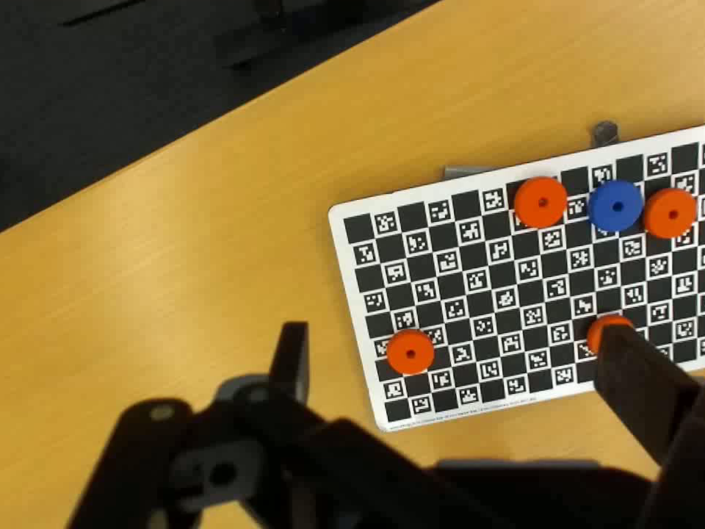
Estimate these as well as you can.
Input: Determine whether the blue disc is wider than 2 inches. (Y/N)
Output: N
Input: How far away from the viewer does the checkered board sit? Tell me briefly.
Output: 16.4 inches from the camera.
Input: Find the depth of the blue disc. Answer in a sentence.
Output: The depth is 15.2 inches.
